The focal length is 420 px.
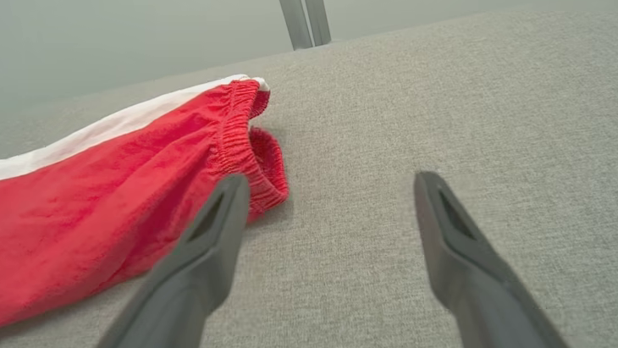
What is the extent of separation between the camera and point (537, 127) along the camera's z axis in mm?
272

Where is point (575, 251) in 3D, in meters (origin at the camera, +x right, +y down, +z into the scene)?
(0.132, 0.039, 0.205)

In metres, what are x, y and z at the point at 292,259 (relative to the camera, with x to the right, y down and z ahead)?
(-0.009, 0.048, 0.237)

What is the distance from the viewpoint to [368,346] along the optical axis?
0.643 ft

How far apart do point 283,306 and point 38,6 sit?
0.785 metres

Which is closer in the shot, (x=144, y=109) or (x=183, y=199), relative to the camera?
(x=183, y=199)

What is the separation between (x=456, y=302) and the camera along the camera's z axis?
8.2 cm

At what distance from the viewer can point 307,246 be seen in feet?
0.789

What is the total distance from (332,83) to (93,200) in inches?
8.49

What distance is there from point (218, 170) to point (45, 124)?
0.339 m

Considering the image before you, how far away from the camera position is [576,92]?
0.290 metres

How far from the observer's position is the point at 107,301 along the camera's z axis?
0.245 metres

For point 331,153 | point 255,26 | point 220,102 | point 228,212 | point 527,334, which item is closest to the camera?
point 527,334

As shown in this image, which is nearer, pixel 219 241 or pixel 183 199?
pixel 219 241

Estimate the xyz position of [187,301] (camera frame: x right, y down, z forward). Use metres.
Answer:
(-0.021, 0.023, 0.075)

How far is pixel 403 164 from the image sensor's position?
271 mm

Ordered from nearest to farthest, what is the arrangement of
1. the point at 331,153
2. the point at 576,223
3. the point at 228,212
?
the point at 228,212
the point at 576,223
the point at 331,153

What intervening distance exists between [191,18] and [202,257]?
746mm

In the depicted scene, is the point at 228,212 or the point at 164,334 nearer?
the point at 164,334

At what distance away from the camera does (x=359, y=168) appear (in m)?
0.277

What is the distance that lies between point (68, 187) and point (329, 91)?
211mm

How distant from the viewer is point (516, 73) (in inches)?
12.71

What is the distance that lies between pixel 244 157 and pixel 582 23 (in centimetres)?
34.5
